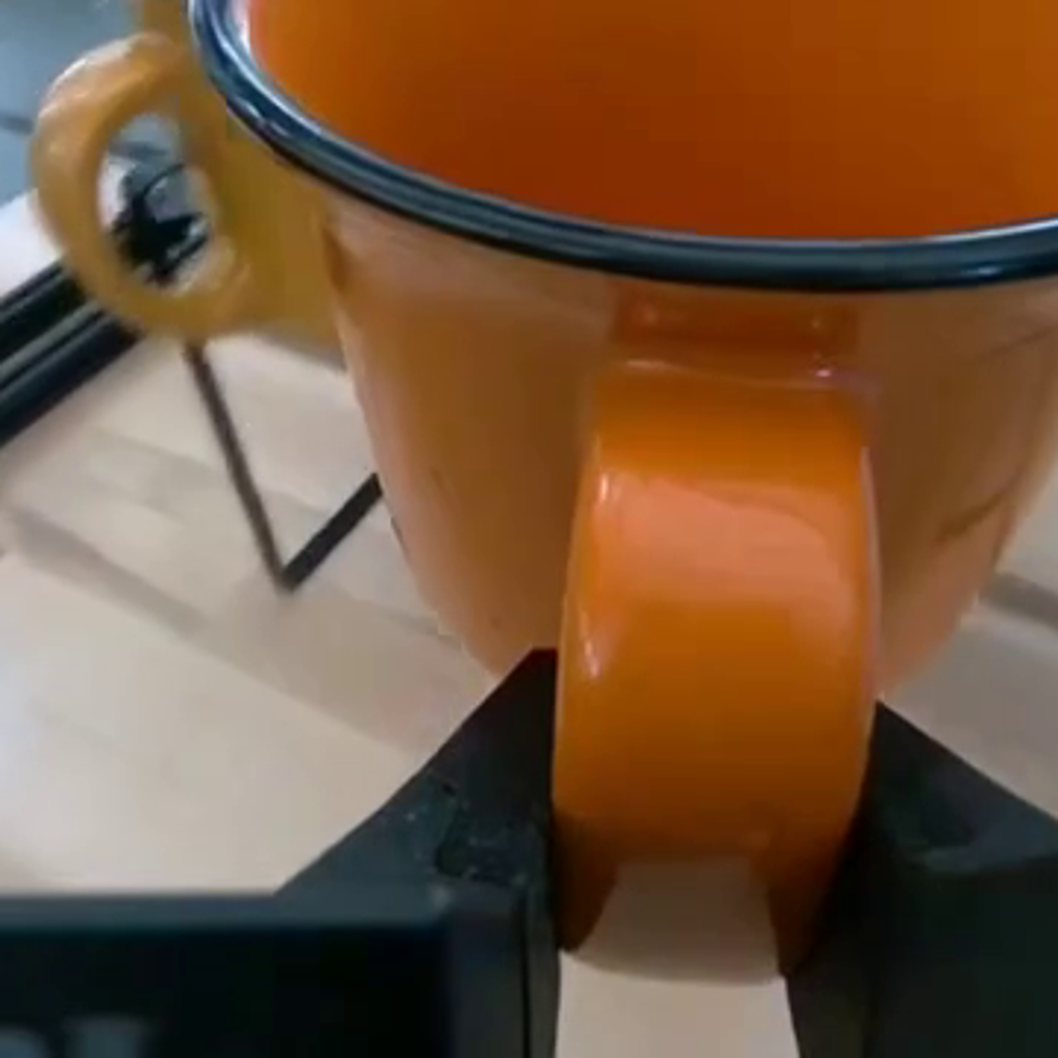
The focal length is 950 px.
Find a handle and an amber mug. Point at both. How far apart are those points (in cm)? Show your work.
Handle: at (715, 715), depth: about 7.0 cm
Amber mug: at (721, 430), depth: about 8.1 cm
Gap in the image plane: about 2.2 cm
Depth gap = 8.1 - 7.0 = 1.1 cm
Distance = sqrt(gap in the image plane^2 + depth gap^2) = sqrt(2.2^2 + 1.1^2) = 2.5 cm
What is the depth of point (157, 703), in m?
0.370
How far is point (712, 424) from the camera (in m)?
0.081
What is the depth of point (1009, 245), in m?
0.077
